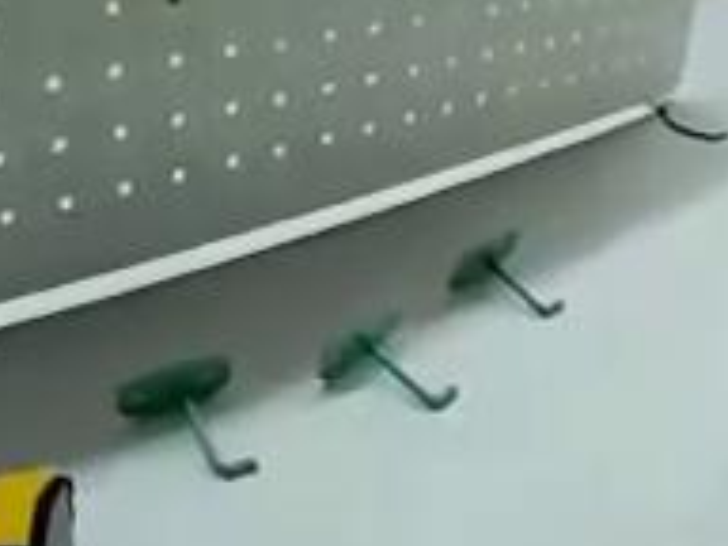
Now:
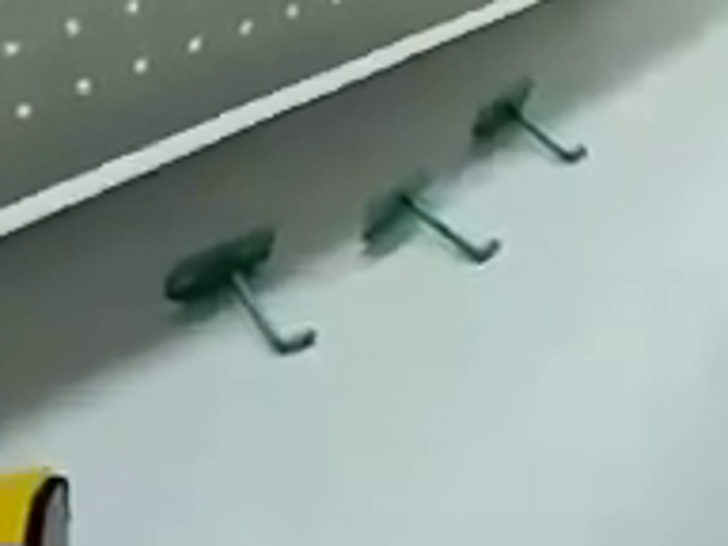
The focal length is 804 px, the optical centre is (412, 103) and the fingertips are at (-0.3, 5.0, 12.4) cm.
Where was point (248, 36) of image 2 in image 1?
[234, 170]
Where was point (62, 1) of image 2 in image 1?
[50, 119]
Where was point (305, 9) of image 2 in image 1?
[292, 149]
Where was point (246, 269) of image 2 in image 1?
[199, 395]
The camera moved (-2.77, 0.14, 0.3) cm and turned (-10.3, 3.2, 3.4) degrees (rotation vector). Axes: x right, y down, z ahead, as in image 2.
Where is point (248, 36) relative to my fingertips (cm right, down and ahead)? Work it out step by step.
In image 1: (234, 170)
Lens distortion: small
Corrected for the turn = (234, 170) rotated by (10.3, -3.2, -3.4) degrees = (186, 37)
Shift in x = 186 - 248 = -62 px
Pixels from centre = 186 - 412 = -226 px
Depth = (focal length · move right - pixels from centre · move ahead) / shift = (804 · (-2.77) - (-226) · 0.3) / (-62) = (-2227.08 - (-67.8)) / (-62) = -2159.28 / (-62) = 34.8 cm
Right of the camera = (x - centre x) · depth / focal length = (248 - 412) · 34.8 / 804 = -7.1 cm
Down from the camera = (y - centre y) · depth / focal length = (36 - 103) · 34.8 / 804 = -2.9 cm
From the fingertips = (right, down, depth) - fingertips = (-7.1, -2.9, 34.8) - (-0.3, 5.0, 12.4) = (-6.8, -7.9, 22.4) cm
Would closing now pinch that exact spot? no
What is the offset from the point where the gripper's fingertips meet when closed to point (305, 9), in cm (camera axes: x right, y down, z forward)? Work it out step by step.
In image 1: (292, 149)
Lens distortion: small
Corrected for the turn = (292, 149) rotated by (10.3, -3.2, -3.4) degrees = (243, 12)
Shift in x = 243 - 305 = -62 px
Pixels from centre = 243 - 412 = -169 px
Depth = (focal length · move right - pixels from centre · move ahead) / shift = (804 · (-2.77) - (-169) · 0.3) / (-62) = (-2227.08 - (-50.7)) / (-62) = -2176.38 / (-62) = 35.1 cm
Right of the camera = (x - centre x) · depth / focal length = (305 - 412) · 35.1 / 804 = -4.7 cm
Down from the camera = (y - centre y) · depth / focal length = (9 - 103) · 35.1 / 804 = -4.1 cm
From the fingertips = (right, down, depth) - fingertips = (-4.7, -4.1, 35.1) - (-0.3, 5.0, 12.4) = (-4.4, -9.1, 22.7) cm
Would closing now pinch that exact spot? no
